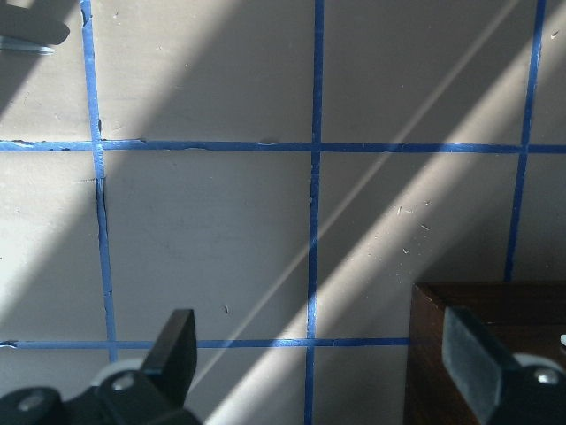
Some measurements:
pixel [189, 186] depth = 0.46 metres
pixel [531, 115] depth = 0.47 metres
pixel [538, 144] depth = 0.48 metres
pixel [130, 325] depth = 0.49 metres
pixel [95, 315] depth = 0.48 metres
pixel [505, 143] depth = 0.47 metres
